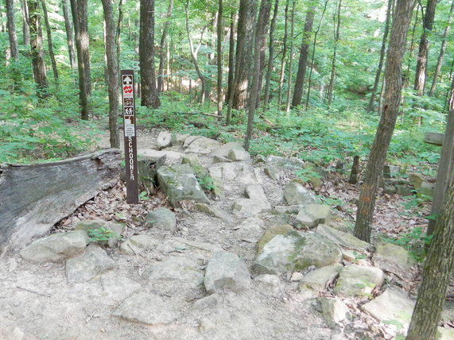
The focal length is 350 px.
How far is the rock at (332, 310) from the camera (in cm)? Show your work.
Opposite edges: (317, 309), (348, 309)
Physical span ≈ 27.9 cm
Span in pixels = 348 − 317 = 31 px
Distance from the camera = focal length × physical span ÷ span in pixels = 350 × 27.9 ÷ 31 = 315.0 cm
